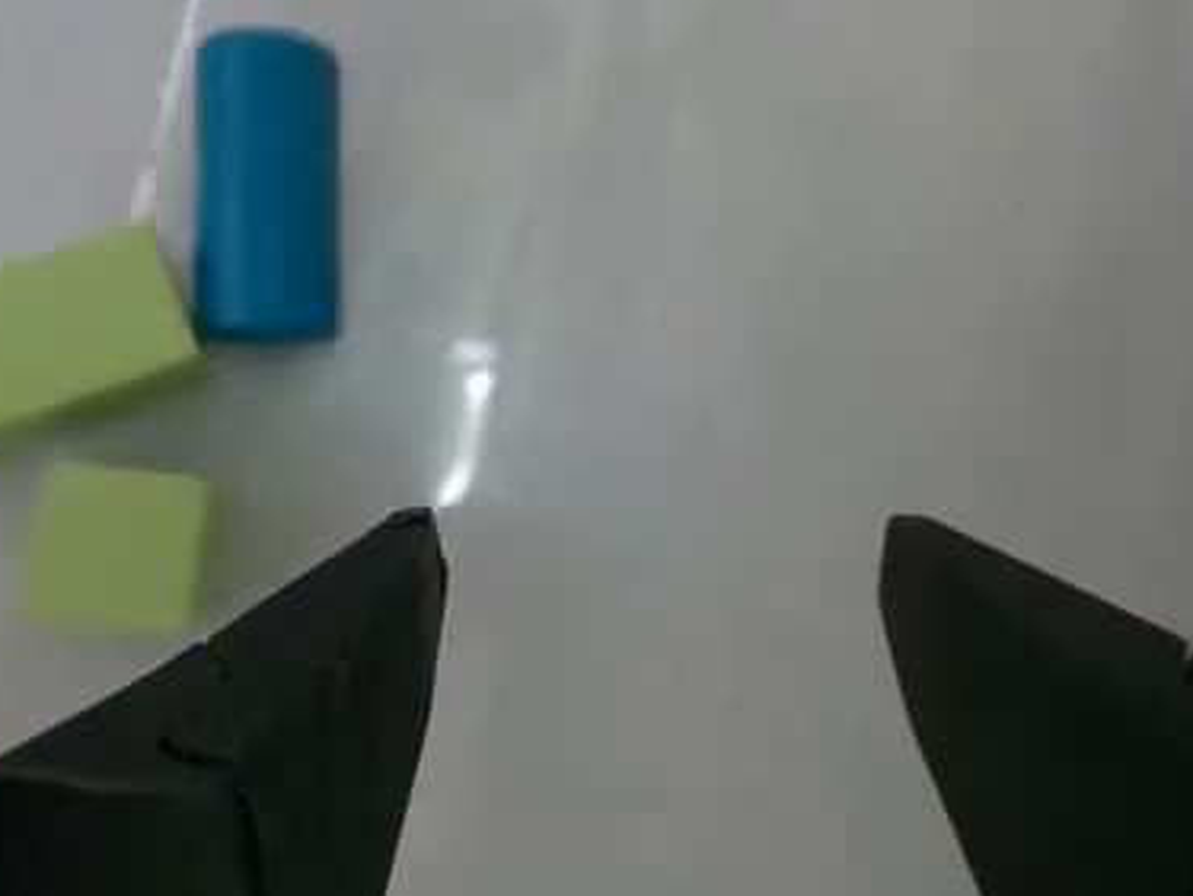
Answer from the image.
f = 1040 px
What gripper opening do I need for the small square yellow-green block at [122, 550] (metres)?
approximately 0.031 m
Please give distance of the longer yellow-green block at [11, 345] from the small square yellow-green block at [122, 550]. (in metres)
approximately 0.043 m
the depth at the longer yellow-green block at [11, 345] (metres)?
approximately 0.189 m
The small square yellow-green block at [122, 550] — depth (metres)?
approximately 0.190 m
